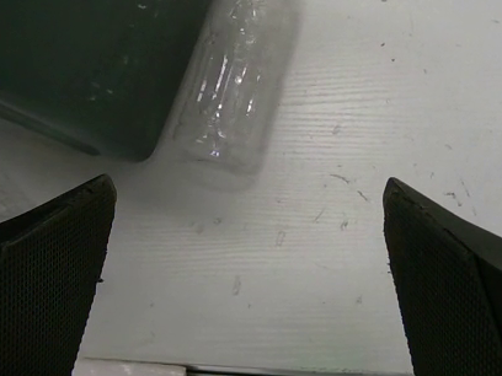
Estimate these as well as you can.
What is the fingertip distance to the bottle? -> 0.286 m.
